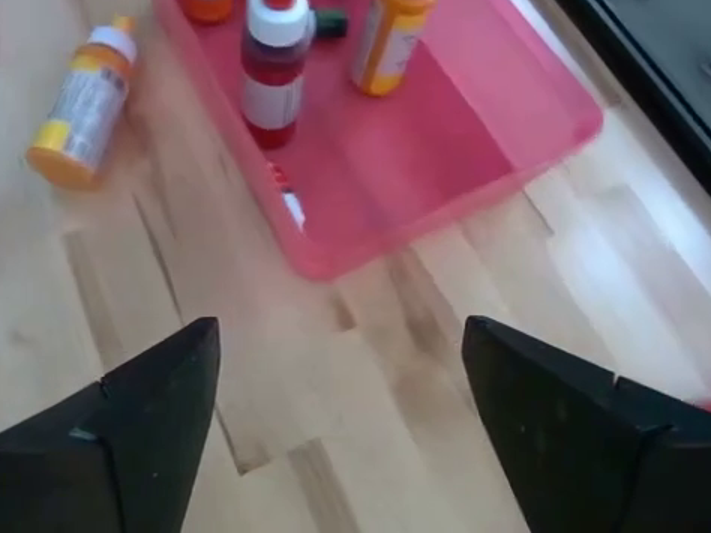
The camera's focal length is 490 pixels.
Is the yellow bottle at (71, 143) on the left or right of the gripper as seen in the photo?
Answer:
Left, as far as I can tell.
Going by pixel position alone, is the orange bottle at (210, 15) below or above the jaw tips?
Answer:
In the frame, the orange bottle at (210, 15) is above the jaw tips.
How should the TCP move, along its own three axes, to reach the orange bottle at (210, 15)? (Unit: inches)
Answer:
It's 3.0 inches left, 3.7 inches up and 10.6 inches forward in the gripper's frame.
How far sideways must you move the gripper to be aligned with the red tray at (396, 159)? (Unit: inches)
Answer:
Something like 1.8 inches right.
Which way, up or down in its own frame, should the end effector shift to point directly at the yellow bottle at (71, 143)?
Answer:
Shift up.
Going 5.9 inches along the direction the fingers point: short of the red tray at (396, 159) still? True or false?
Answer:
true
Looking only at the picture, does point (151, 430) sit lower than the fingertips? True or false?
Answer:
True.
